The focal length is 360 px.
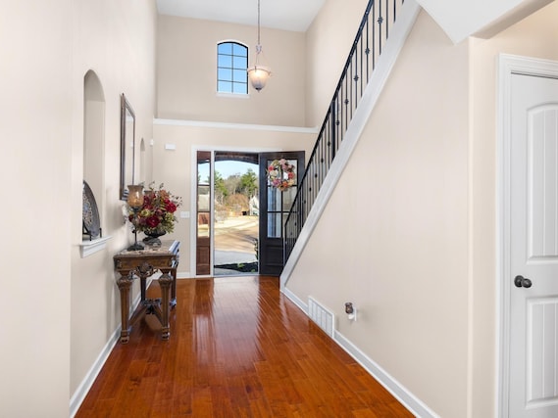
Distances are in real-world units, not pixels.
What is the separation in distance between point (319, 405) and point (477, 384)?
1.00 m

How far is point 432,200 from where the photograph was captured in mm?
2125

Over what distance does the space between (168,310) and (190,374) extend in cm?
98

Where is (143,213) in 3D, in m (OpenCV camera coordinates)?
(-1.38, 0.05, 3.69)

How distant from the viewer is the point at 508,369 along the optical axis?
73.9 inches

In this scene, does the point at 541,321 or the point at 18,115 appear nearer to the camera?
the point at 18,115

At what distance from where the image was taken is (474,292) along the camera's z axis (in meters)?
1.84

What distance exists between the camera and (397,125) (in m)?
2.49

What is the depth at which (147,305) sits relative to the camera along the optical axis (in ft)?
12.7

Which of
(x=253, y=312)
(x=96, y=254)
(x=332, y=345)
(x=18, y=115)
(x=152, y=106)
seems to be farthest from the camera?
(x=152, y=106)

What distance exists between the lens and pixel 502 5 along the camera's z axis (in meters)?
1.58

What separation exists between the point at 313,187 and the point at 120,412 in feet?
12.0

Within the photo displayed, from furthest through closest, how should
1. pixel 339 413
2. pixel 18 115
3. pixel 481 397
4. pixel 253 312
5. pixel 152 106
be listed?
pixel 152 106
pixel 253 312
pixel 339 413
pixel 481 397
pixel 18 115

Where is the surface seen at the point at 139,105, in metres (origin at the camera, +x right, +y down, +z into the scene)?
(-1.84, -1.37, 4.76)

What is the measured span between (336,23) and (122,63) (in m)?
3.99

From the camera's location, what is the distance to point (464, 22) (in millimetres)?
1768

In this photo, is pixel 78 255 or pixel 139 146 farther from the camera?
pixel 139 146

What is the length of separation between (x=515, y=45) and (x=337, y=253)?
2234 millimetres

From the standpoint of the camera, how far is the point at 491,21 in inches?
65.3

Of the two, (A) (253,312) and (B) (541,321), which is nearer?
(B) (541,321)

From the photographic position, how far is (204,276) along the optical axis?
22.1ft

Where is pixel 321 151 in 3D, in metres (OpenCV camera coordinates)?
(0.52, -0.71, 4.39)

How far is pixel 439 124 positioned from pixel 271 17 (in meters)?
6.18
